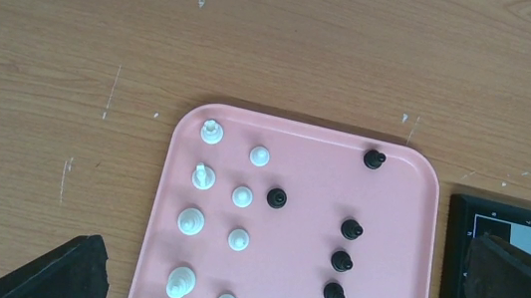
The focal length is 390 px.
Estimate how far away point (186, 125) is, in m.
0.31
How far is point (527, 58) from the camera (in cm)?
37.6
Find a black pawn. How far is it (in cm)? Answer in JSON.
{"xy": [373, 157], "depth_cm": 32.2}
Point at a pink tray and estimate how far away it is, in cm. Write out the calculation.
Position in the image: (278, 277)
Opposite edges: (148, 228), (430, 258)
Size in the image = √((430 − 148)² + (258 − 228)²) = 284 px
Actual size ≈ 22.1 cm
Depth = focal length × actual size / size in the image = 390 × 22.1 / 284 = 30.3 cm
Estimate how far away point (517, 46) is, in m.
0.38
